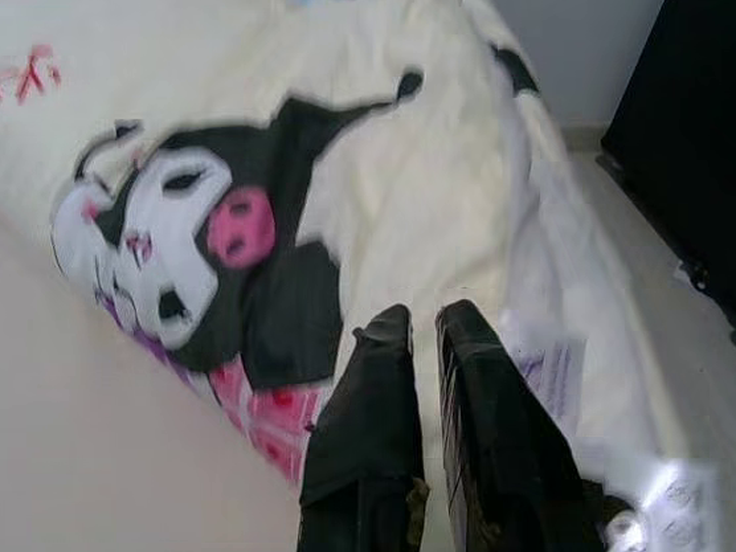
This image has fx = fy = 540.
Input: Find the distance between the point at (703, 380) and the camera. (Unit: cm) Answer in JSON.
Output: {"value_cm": 92.0}
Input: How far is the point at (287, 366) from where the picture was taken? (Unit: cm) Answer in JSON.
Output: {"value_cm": 25.5}
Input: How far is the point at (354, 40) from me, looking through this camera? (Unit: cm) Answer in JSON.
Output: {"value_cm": 34.8}
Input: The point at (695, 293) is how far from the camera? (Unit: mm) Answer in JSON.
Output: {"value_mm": 1021}
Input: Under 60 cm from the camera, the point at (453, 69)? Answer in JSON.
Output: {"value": true}
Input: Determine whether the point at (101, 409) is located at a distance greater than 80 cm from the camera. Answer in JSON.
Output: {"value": false}
